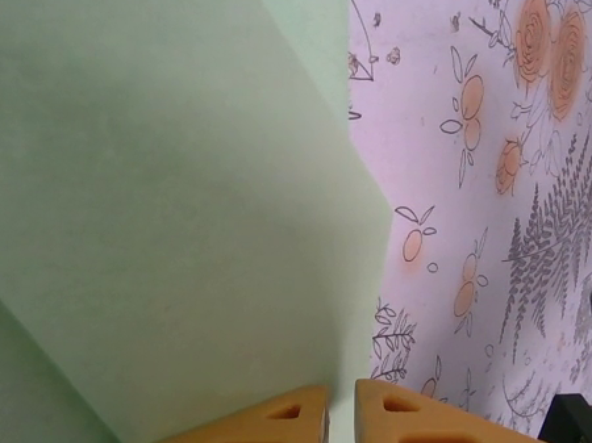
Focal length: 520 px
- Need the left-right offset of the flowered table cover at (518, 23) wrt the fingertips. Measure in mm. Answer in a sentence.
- For the fingers to line up with the flowered table cover at (518, 23), the hand should shift 51 mm to the right.
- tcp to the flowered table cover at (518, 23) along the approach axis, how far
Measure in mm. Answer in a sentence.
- Along the gripper's pointing direction, the flowered table cover at (518, 23) lies ahead of the fingertips by 87 mm.
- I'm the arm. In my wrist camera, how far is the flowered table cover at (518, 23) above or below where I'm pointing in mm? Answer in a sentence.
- The gripper's vertical error to the flowered table cover at (518, 23), expressed in its own frame, is 58 mm up.
